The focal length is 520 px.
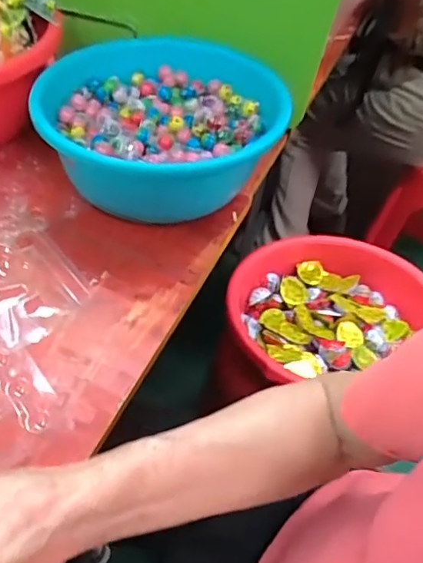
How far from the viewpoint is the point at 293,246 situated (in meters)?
0.912

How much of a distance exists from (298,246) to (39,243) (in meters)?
0.492

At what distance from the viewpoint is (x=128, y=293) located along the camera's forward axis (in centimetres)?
53.5

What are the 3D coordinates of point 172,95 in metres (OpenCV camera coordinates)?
(-0.051, -0.221, 0.667)

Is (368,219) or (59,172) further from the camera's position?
(368,219)

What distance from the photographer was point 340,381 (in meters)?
0.376

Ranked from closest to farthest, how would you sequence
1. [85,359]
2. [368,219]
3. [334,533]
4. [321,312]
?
[334,533] → [85,359] → [321,312] → [368,219]

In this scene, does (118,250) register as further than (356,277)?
No

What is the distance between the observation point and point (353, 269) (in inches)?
35.92

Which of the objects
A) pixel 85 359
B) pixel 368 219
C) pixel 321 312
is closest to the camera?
pixel 85 359

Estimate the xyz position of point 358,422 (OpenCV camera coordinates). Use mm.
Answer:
(92, 91, 334)

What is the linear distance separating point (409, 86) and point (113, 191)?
76.7cm

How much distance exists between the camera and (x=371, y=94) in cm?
111.4

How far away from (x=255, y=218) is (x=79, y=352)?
3.595 ft

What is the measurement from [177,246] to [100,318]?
0.130m

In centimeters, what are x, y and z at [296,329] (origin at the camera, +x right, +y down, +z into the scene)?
(13.2, 7.9, 84.6)

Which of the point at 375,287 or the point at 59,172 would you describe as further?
the point at 375,287

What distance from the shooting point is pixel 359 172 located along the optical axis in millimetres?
1481

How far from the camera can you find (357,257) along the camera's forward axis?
90.5cm

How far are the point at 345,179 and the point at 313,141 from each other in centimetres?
26.5

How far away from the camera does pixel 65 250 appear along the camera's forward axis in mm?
552

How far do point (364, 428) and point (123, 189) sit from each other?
0.332 metres

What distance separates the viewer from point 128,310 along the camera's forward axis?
0.518 meters
